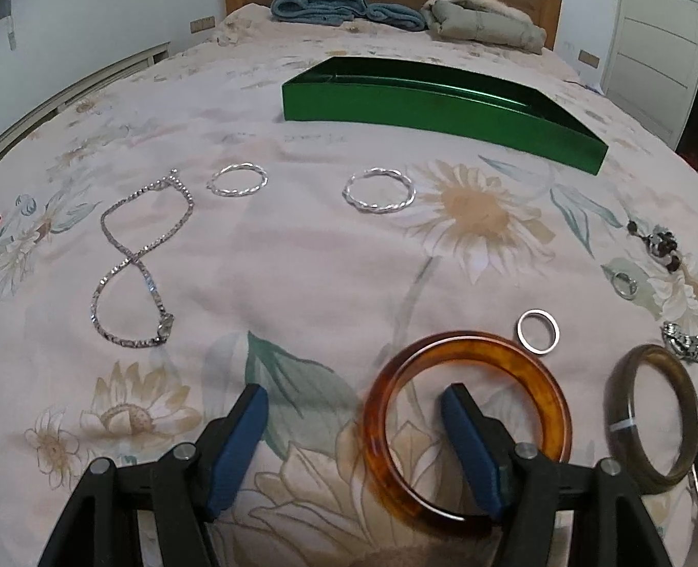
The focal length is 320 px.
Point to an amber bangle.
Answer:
(377, 424)

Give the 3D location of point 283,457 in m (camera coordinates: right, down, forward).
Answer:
(-0.021, 0.054, 0.087)

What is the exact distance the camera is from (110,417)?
3.60 inches

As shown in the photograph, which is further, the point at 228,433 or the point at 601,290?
the point at 601,290

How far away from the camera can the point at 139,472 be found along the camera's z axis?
6.0 cm

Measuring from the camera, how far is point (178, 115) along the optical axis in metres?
0.307

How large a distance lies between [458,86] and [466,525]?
479mm

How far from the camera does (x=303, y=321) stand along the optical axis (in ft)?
0.388

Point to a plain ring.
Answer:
[538,331]

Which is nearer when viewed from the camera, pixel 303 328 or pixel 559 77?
pixel 303 328

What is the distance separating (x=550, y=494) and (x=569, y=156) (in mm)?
279

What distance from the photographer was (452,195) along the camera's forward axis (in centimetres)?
17.0

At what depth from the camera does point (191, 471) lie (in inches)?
2.43

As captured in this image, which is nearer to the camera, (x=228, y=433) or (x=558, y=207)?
(x=228, y=433)

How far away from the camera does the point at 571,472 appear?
0.058 m

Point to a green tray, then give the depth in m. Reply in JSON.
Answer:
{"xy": [438, 111], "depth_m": 0.222}

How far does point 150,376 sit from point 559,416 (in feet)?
0.510

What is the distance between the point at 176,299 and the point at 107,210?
133 mm

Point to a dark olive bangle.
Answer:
(654,414)

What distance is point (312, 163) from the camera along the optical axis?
196 mm

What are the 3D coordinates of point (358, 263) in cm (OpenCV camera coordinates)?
(0.4, -0.9, 13.6)

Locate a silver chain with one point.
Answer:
(139,265)
